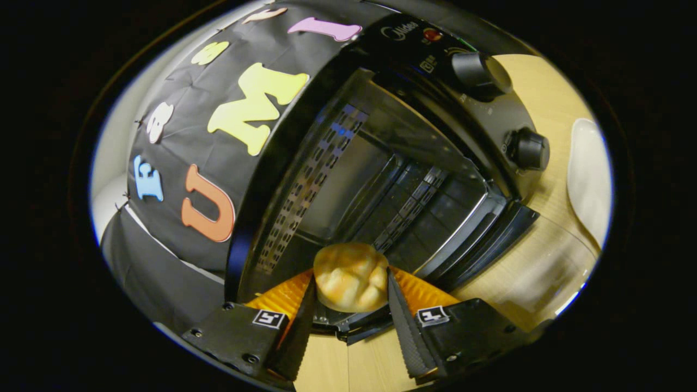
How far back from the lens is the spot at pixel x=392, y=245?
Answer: 227 millimeters from the camera.
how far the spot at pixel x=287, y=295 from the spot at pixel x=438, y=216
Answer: My estimate is 174 millimeters.
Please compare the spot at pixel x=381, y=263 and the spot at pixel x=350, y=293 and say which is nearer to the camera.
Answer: The spot at pixel x=350, y=293 is in front.
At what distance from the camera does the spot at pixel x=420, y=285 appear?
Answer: Roughly 97 millimeters from the viewpoint.
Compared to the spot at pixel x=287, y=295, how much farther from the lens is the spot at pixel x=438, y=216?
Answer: By about 93 millimeters.
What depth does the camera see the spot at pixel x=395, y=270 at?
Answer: 127 millimeters from the camera.
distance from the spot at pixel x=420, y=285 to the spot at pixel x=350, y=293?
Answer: I'd say 49 millimeters.
